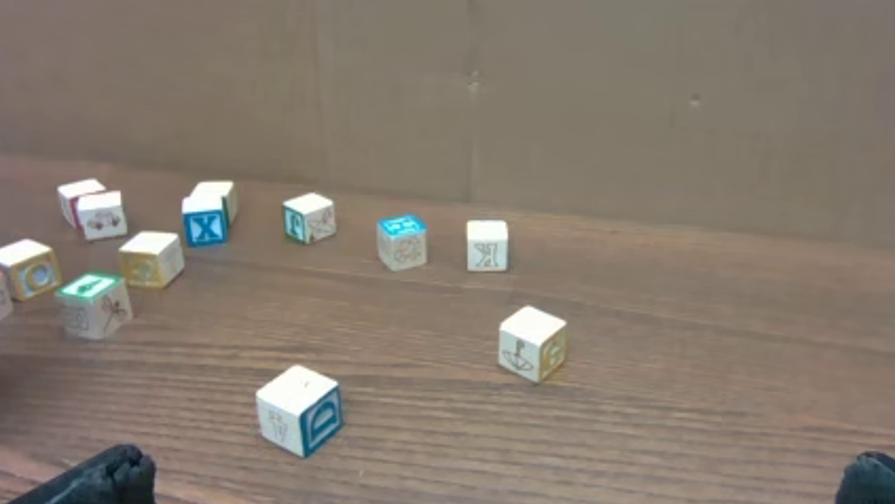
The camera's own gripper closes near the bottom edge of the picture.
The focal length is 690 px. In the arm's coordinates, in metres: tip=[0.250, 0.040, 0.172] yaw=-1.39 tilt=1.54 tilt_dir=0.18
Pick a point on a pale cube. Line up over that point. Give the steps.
Pale cube: pixel (299, 407)
Where the gripper would land: below the image
Error right in the image ≈ -0.102 m
Error up in the image ≈ 0.195 m
Image right, in the arm's axes = (cos(yaw), sin(yaw)) = (cos(-1.39), sin(-1.39)) = (0.180, -0.984)
Image up, in the arm's axes = (-sin(yaw), cos(yaw)) = (0.984, 0.180)
Move = error right · image right + error up · image up = -0.102 · (0.180, -0.984) + 0.195 · (0.984, 0.180) = (0.174, 0.135) m
Goal = tip + move = (0.250, 0.040) + (0.174, 0.135) = (0.424, 0.175) m
Length of the move = √(0.174² + 0.135²) = 0.220 m
Lined up before moving (within 0.02 m)? 0.220 ≥ 0.02, so no
